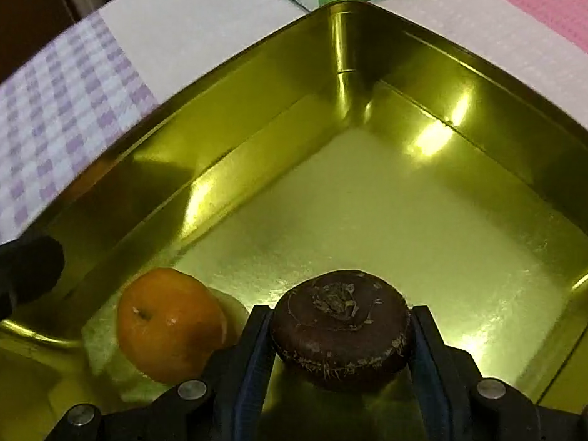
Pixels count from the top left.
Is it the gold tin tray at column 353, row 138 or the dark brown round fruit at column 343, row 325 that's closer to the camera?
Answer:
It looks like the dark brown round fruit is nearer.
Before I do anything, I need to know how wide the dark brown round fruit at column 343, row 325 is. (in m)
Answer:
Roughly 0.038 meters.
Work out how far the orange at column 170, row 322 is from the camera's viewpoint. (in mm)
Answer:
Looks like 114 millimeters.
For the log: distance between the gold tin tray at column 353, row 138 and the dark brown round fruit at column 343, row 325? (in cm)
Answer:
They're about 10.3 centimeters apart.
